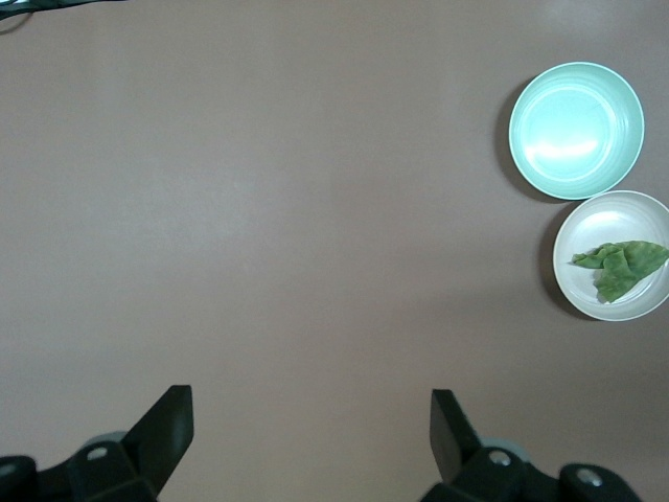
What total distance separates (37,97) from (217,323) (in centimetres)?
44.5

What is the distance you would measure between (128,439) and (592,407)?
28.96 inches

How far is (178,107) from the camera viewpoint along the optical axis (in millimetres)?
618

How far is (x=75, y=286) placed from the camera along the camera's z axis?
0.64 m

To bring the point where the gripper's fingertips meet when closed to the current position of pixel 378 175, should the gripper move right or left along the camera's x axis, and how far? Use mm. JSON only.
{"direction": "right", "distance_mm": 74}

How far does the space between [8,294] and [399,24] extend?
744mm

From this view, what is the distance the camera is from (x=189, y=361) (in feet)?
2.13

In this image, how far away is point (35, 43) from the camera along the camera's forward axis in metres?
0.61

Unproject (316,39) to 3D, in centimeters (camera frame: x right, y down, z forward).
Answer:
(-3.3, -32.7, 60.8)

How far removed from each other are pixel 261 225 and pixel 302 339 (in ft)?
0.63

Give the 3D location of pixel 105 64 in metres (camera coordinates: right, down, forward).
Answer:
(-0.356, -0.292, 0.614)

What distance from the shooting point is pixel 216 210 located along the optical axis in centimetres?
63.0

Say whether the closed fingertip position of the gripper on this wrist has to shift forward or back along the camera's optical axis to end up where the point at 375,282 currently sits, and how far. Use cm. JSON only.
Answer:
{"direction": "forward", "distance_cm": 47.2}

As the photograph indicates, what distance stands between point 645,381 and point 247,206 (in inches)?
27.24

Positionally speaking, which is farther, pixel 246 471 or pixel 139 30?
pixel 246 471

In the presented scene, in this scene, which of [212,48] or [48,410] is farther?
[48,410]

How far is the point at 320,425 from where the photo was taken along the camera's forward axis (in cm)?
65.4

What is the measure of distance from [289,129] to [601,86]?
47.3cm

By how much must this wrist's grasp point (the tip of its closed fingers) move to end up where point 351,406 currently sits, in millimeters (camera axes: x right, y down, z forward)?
(33, 180, 487)

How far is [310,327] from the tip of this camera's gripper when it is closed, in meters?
0.48

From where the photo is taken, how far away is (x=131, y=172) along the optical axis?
2.054 feet

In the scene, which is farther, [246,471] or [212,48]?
[246,471]

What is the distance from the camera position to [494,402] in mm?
648

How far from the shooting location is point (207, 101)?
2.025 ft

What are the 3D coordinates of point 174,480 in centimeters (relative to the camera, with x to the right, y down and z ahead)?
(-27.0, 37.2, 66.3)
